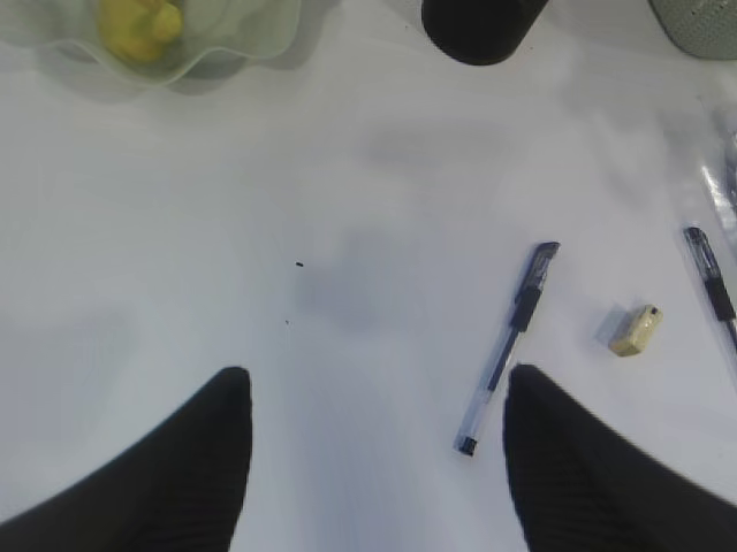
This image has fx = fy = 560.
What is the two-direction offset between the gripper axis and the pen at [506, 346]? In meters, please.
Go 0.08 m right and 0.10 m down.
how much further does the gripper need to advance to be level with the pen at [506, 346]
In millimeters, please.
That'd be 205 mm.
